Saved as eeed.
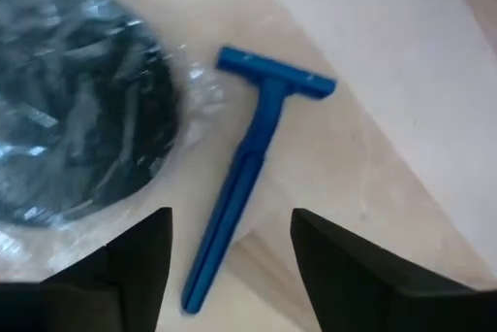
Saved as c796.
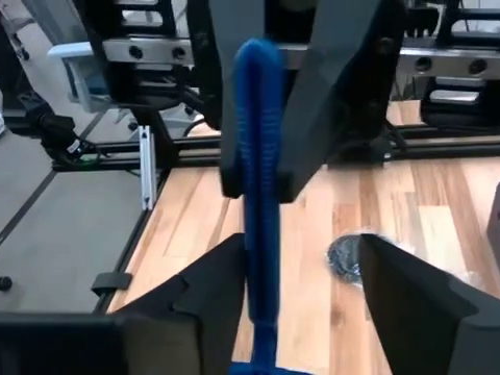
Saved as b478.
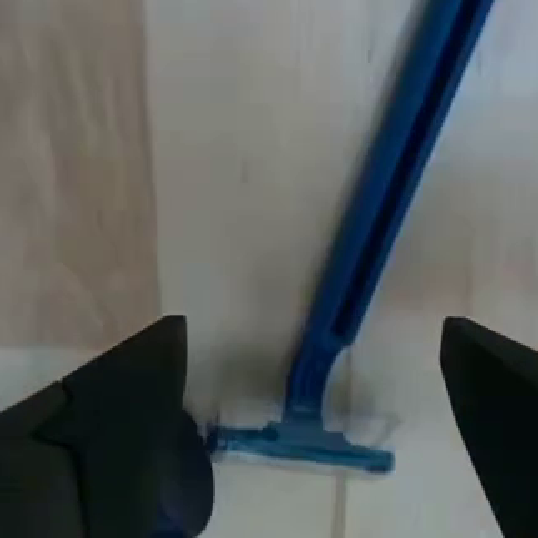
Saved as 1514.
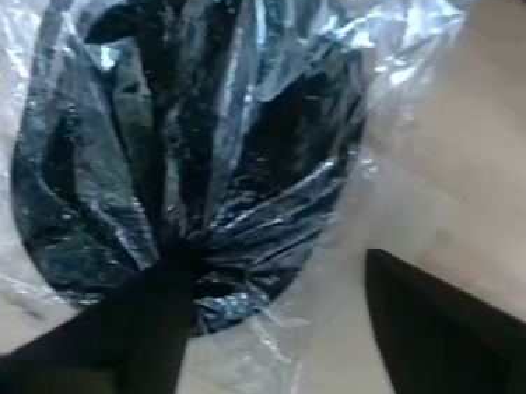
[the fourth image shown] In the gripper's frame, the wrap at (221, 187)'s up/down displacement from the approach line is 2.4 centimeters up.
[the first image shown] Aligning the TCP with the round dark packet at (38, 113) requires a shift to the left.
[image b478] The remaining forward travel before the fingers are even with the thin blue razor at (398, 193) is 1.3 centimeters.
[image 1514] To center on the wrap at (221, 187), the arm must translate left.
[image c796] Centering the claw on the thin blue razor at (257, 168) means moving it 1.4 centimeters to the left and 3.1 centimeters up.
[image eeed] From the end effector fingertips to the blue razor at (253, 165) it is 2.0 centimeters.
